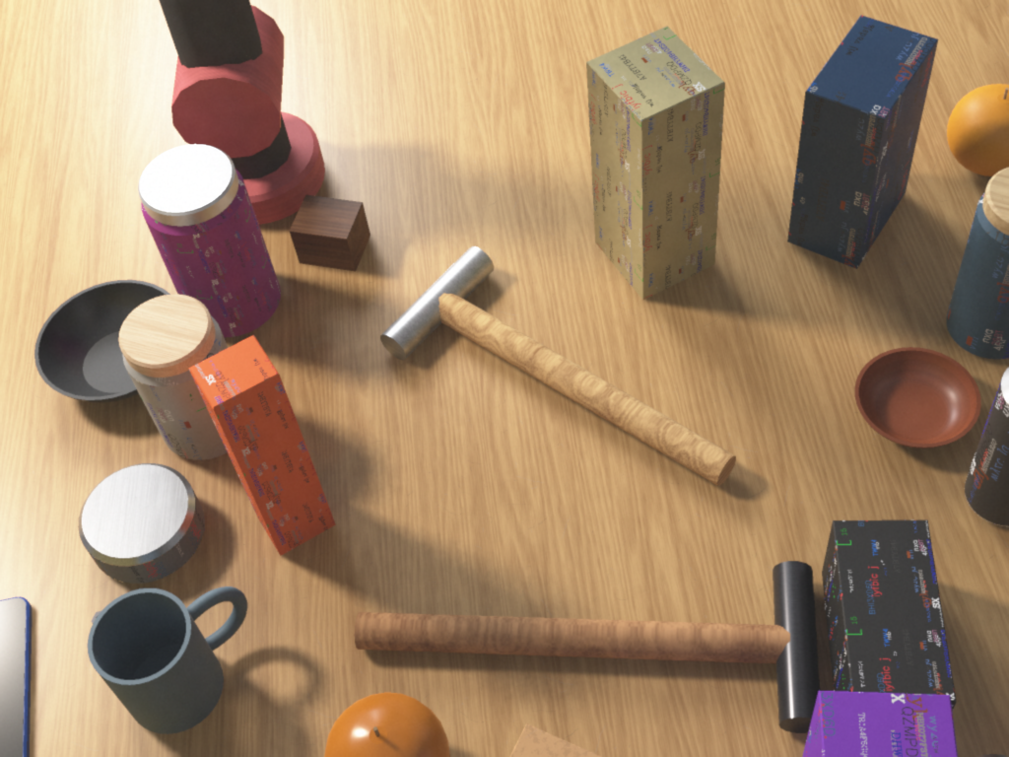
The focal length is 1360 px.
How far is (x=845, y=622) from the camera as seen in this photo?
32.84 inches

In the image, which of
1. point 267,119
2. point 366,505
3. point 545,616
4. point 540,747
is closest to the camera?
point 540,747

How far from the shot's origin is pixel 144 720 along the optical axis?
0.892 metres

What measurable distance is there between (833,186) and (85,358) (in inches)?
23.91

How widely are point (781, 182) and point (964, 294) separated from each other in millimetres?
215

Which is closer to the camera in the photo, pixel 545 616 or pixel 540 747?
pixel 540 747

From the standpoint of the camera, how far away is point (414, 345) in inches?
41.93

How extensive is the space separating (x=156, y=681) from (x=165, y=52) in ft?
2.310

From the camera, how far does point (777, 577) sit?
0.913 metres

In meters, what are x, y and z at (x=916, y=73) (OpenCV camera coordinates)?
(0.299, -0.221, 0.985)

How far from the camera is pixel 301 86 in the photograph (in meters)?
1.277

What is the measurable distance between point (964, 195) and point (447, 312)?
0.440 metres

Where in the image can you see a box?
(859, 139)

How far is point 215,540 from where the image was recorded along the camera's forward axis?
0.993m

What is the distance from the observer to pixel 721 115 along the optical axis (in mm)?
972

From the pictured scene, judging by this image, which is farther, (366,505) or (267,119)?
(267,119)

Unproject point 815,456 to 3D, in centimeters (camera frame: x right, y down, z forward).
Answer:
(22.6, 5.7, 99.0)

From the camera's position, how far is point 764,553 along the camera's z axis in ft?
3.109
